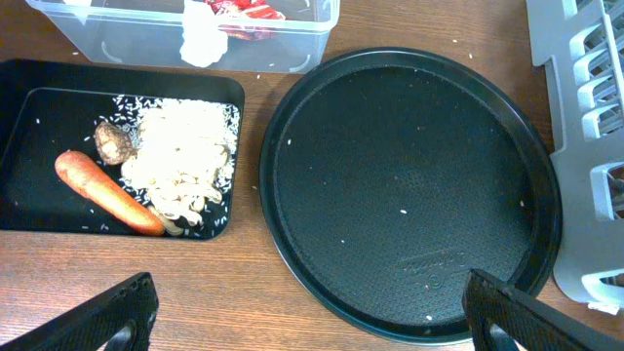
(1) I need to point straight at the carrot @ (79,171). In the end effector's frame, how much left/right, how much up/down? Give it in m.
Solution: Left 0.234 meters; down 0.062 meters
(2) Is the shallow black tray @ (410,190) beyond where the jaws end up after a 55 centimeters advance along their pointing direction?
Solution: Nope
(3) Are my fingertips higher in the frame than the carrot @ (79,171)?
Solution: Nope
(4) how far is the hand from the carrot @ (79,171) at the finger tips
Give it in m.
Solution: 0.322 meters
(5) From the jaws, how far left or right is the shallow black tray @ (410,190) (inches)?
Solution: Right 4.7 inches
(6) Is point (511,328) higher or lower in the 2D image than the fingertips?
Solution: Lower
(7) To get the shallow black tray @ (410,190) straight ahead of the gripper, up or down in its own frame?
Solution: Down
